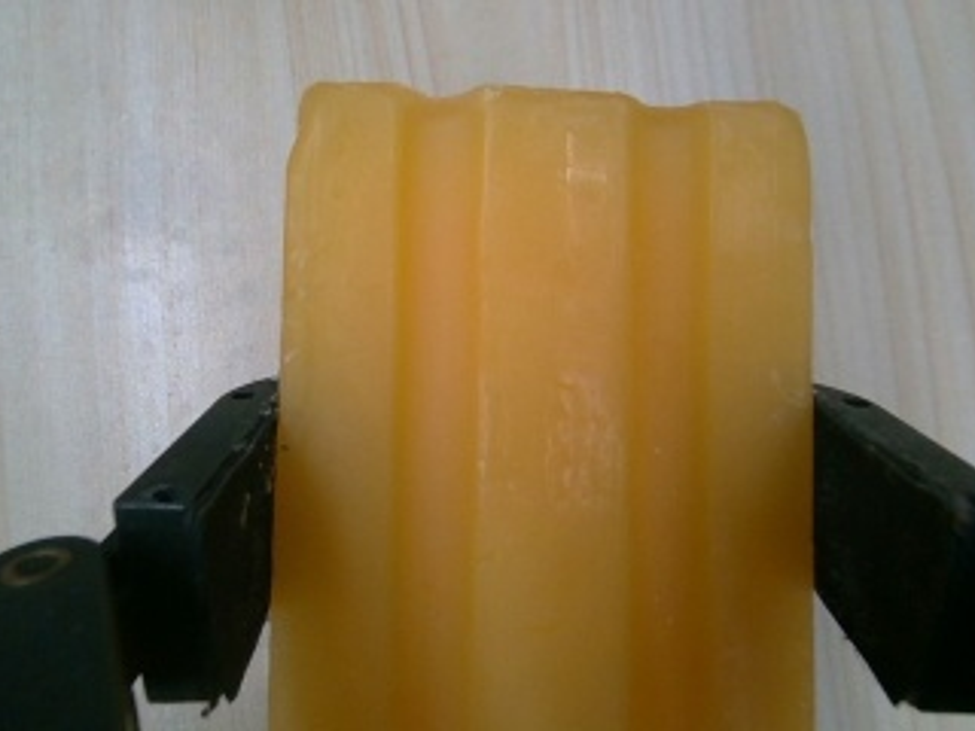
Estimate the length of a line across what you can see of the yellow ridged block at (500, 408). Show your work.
Actual size ~ 6.7 cm
Endpoints: (281, 408), (808, 408)
Apparent size = 808 - 281 = 527 px
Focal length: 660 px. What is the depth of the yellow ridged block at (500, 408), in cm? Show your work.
Distance from the camera = focal length * actual size / apparent size = 660 * 6.7 / 527 = 8.4 cm
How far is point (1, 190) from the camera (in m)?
0.171
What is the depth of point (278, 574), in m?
0.083
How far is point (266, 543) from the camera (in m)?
0.082
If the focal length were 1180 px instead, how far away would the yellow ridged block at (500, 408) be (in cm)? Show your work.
Distance from the camera = focal length * actual size / apparent size = 1180 * 6.7 / 527 = 15.0 cm
